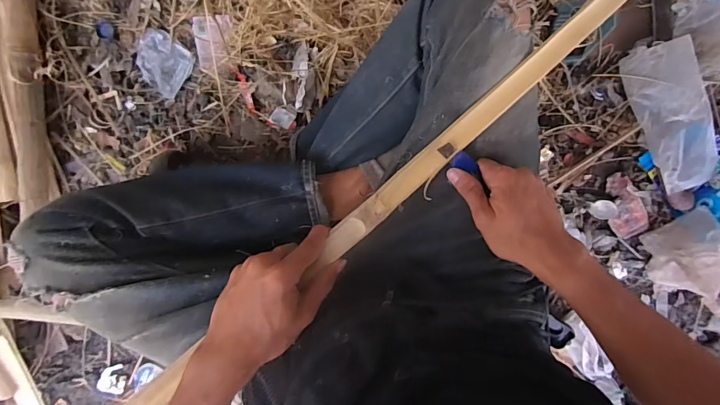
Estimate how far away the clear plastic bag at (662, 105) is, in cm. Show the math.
Endpoints: (653, 44), (695, 189)
Real size ≈ 25.5 cm
Size in the image = √((695 − 653)² + (189 − 44)²) = 151 px
Focal length ≈ 420 px
Distance from the camera = focal length × real size / size in the image = 420 × 25.5 / 151 = 70.9 cm
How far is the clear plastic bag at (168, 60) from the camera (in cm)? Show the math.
Endpoints: (139, 41), (186, 81)
Real size ≈ 10.2 cm
Size in the image = √((186 − 139)² + (81 − 41)²) = 62 px
Distance from the camera = focal length × real size / size in the image = 420 × 10.2 / 62 = 69.1 cm
